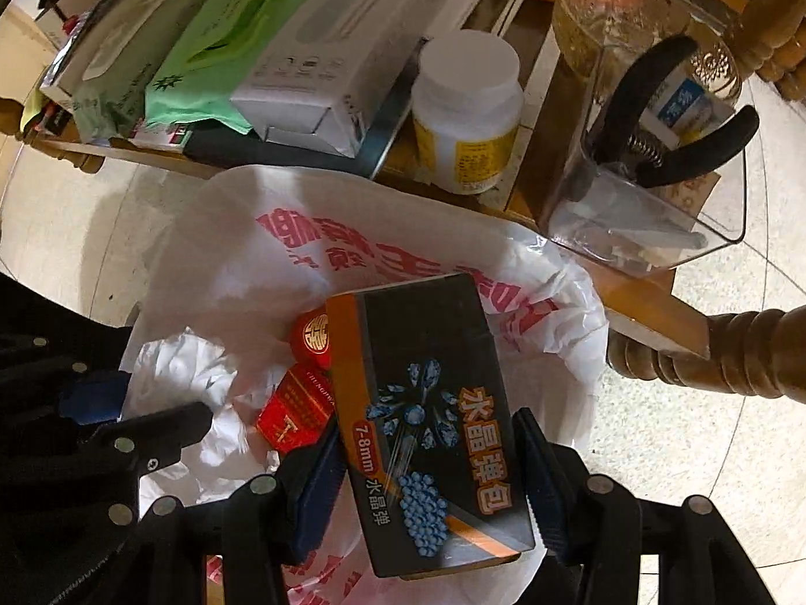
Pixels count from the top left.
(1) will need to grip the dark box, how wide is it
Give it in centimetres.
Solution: 5.0 cm.
